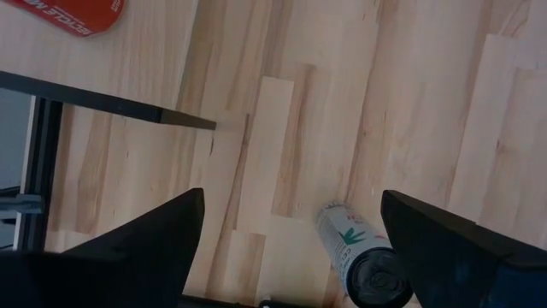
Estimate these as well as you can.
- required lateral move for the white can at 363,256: right
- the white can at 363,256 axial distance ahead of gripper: 3.0 inches
